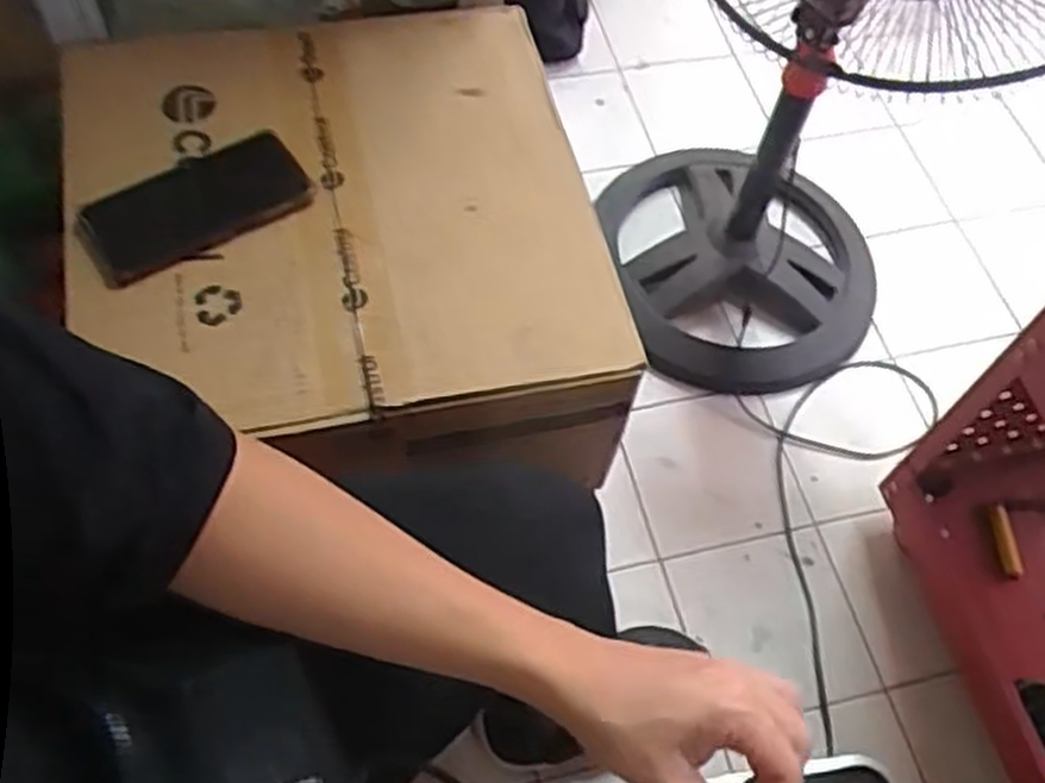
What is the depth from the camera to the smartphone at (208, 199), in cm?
73.4
